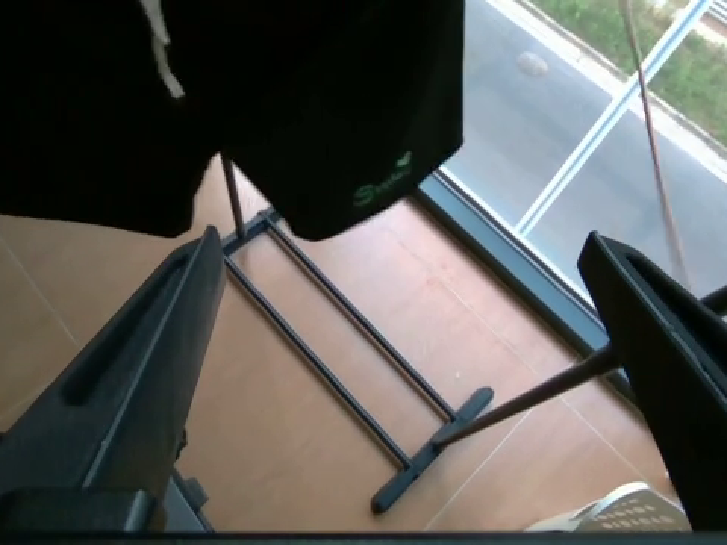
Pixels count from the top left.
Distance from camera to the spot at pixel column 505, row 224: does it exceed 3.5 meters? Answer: no
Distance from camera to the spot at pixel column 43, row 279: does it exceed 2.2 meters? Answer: no
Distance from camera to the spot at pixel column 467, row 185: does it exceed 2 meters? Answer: no
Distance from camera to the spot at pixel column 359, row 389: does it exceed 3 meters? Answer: no
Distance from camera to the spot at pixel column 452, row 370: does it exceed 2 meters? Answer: no
